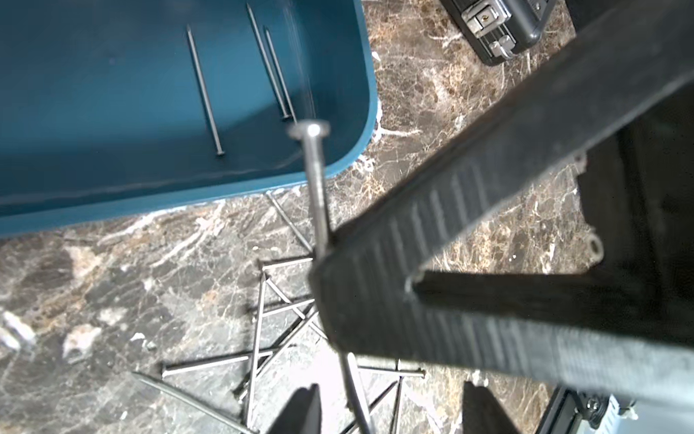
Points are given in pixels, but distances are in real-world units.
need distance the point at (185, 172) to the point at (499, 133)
It's about 20.0 centimeters.
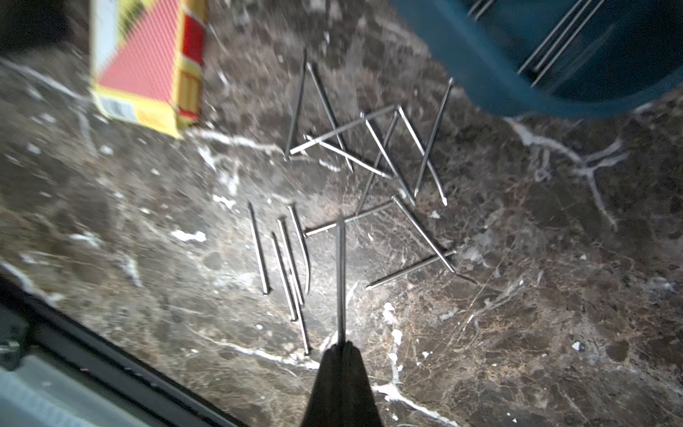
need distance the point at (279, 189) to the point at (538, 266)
It's about 20.6 centimeters.
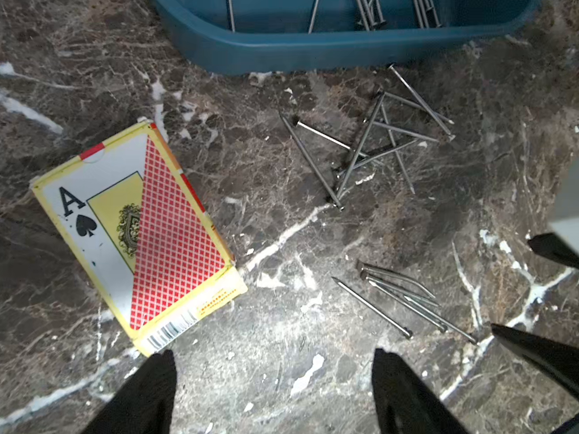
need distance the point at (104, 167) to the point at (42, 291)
It's about 7.4 centimeters.
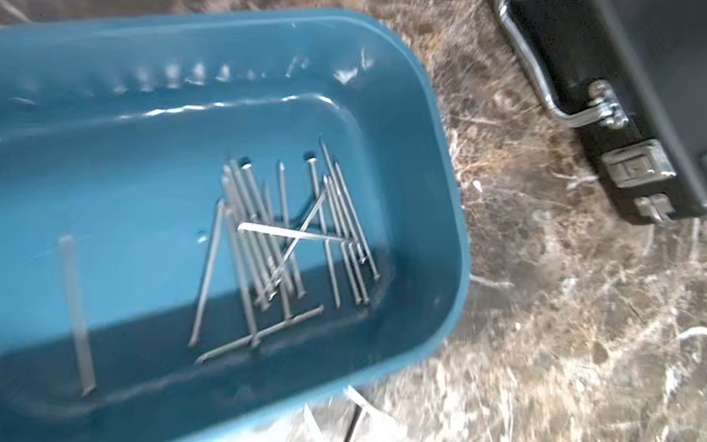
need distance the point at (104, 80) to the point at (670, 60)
It's about 35.4 centimeters.
